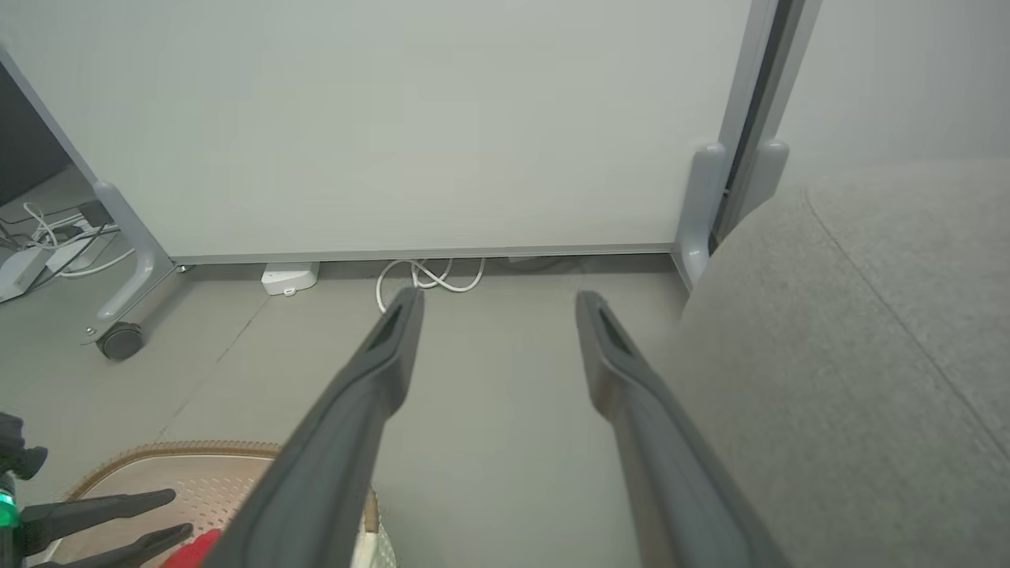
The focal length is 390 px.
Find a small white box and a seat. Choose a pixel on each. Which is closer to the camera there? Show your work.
Small white box: at (291, 278), depth ≈ 72.0 cm
Seat: at (868, 356), depth ≈ 15.7 cm
Depths: 15.7 < 72.0
Closer: seat
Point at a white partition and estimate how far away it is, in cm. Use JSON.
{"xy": [394, 118], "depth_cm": 51.5}
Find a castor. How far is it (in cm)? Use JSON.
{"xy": [119, 341], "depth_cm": 62.0}
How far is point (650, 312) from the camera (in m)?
0.616
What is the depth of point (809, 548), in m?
0.156
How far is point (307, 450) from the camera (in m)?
0.063
